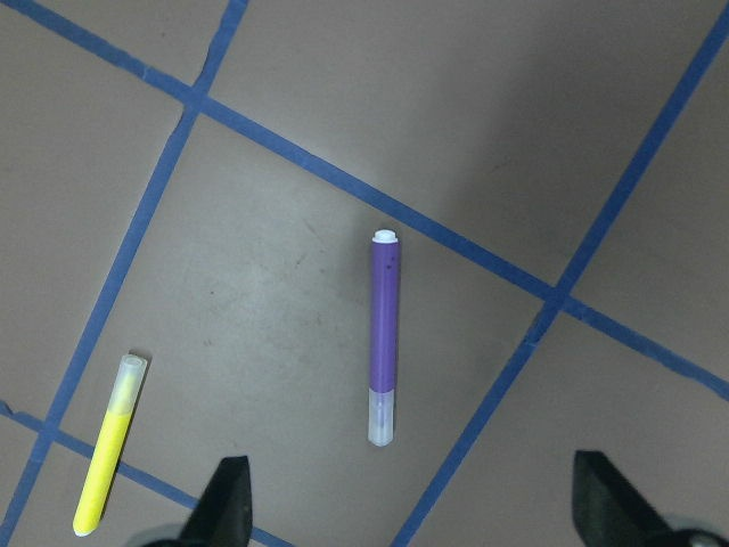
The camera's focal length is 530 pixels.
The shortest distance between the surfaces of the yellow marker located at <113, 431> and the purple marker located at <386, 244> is 0.141 m.
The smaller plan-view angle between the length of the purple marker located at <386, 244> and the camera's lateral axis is 89°.
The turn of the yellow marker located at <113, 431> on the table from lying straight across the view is 69°.
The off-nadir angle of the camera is 12°.
